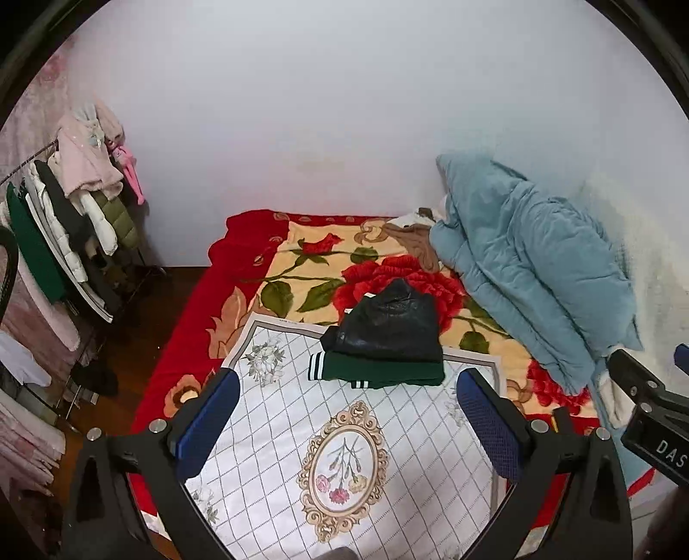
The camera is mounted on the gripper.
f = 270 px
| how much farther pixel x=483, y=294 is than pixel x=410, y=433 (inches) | 14.4 |
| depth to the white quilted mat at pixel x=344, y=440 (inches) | 23.2 |
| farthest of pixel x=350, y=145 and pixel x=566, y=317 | pixel x=350, y=145 |
